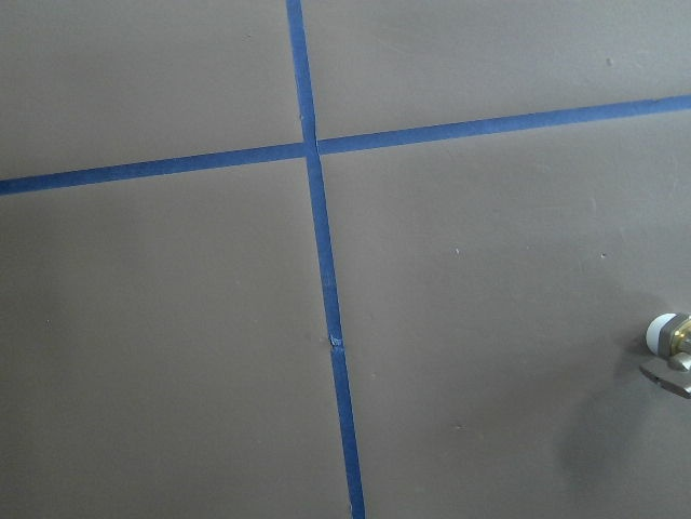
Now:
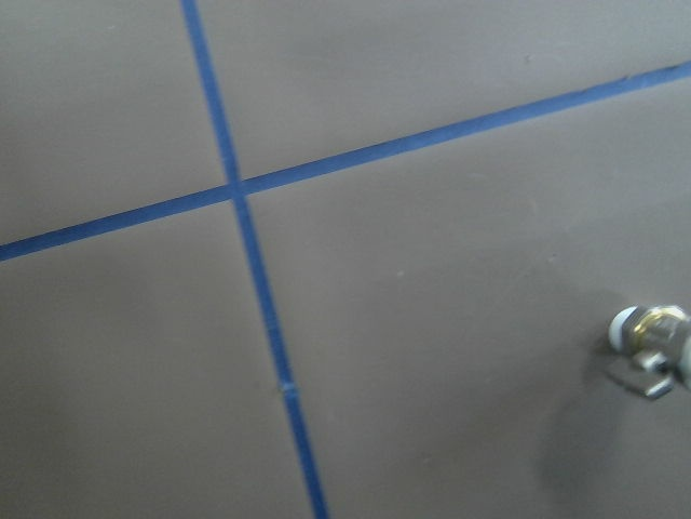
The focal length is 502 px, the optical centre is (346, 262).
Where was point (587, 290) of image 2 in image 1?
[631, 290]
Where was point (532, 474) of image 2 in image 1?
[553, 455]
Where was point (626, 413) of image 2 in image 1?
[650, 411]
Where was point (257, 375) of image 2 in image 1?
[308, 328]
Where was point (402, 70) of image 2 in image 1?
[487, 55]
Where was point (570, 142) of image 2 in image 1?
[637, 147]
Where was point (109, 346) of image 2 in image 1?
[171, 281]
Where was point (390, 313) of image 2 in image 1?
[442, 286]
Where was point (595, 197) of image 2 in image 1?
[652, 203]
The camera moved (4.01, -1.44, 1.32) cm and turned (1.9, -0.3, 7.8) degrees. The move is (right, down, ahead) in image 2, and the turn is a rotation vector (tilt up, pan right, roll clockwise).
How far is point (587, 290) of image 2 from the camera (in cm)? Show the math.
Same point in image 1: (631, 290)
Lens distortion: small
Corrected for the turn = (631, 290) rotated by (-1.9, 0.3, -7.8) degrees = (637, 267)
Parallax in x = 637 - 587 = 50 px
Pixels from centre = 637 - 346 = 291 px
Depth = (focal length * move right - pixels from centre * move ahead) / parallax = (502 * 4.01 - 291 * 1.32) / 50 = (2013.02 - 384.12) / 50 = 1628.9 / 50 = 32.6 cm
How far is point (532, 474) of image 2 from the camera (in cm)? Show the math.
Same point in image 1: (553, 455)
Lens distortion: small
Corrected for the turn = (553, 455) rotated by (-1.9, 0.3, -7.8) degrees = (584, 444)
Parallax in x = 584 - 532 = 52 px
Pixels from centre = 584 - 346 = 238 px
Depth = (focal length * move right - pixels from centre * move ahead) / parallax = (502 * 4.01 - 238 * 1.32) / 52 = (2013.02 - 314.16) / 52 = 1698.86 / 52 = 32.7 cm
